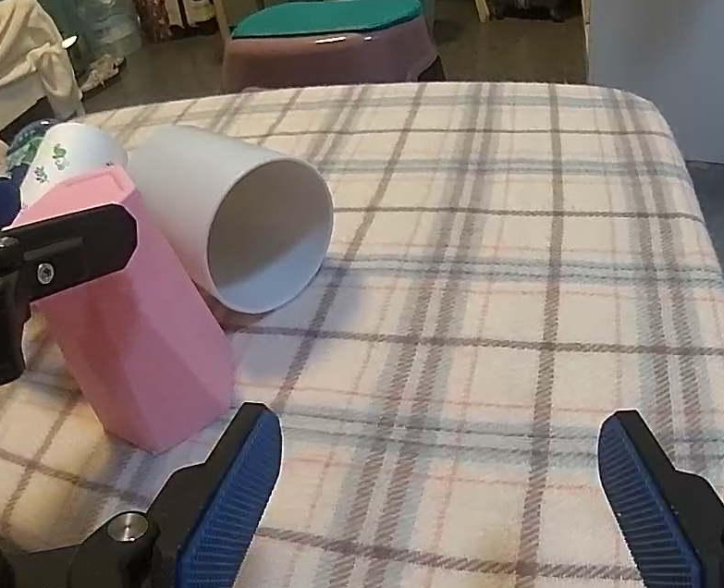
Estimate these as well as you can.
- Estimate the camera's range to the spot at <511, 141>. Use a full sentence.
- In this image, the depth of the spot at <511, 141> is roughly 33.8 centimetres.
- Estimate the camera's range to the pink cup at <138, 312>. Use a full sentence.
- In this image, the depth of the pink cup at <138, 312> is roughly 18.2 centimetres.
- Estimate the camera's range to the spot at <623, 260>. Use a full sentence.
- In this image, the depth of the spot at <623, 260> is roughly 24.4 centimetres.
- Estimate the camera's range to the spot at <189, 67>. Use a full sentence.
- In this image, the depth of the spot at <189, 67> is roughly 227.0 centimetres.
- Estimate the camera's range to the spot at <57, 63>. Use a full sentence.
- In this image, the depth of the spot at <57, 63> is roughly 154.8 centimetres.
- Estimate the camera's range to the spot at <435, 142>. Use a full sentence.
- In this image, the depth of the spot at <435, 142> is roughly 35.3 centimetres.
